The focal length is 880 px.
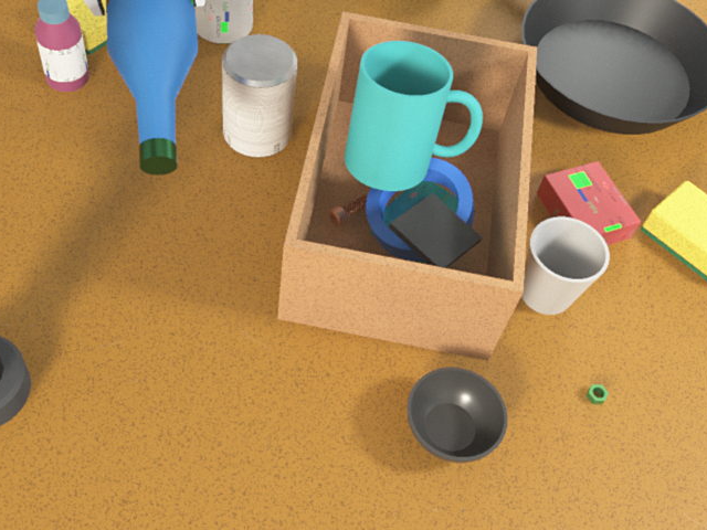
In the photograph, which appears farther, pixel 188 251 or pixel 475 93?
pixel 475 93

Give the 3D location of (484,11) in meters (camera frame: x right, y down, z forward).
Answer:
(0.163, -0.317, 1.103)

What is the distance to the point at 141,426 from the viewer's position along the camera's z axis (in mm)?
747

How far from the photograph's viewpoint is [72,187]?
880 mm

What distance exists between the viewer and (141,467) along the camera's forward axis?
72.7 cm

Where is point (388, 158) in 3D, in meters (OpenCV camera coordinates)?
(0.031, -0.095, 0.787)

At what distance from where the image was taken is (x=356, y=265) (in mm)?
730

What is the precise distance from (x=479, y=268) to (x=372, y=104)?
217mm

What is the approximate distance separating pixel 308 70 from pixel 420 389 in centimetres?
42.6

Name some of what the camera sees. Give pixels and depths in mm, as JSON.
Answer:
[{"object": "cup", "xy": [566, 258], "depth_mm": 864}, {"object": "mug", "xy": [399, 120], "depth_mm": 755}, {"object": "bottle", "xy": [61, 46], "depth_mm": 900}, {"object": "bowl", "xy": [456, 414], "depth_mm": 784}]

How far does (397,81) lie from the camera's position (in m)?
0.818

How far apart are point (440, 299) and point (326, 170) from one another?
0.787 ft

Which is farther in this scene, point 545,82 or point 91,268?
point 545,82

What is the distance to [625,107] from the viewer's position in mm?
1028

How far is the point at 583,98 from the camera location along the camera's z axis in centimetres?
102.8

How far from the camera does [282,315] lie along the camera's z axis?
81.5 centimetres

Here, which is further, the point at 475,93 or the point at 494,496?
the point at 475,93

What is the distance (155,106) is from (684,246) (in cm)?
54.3
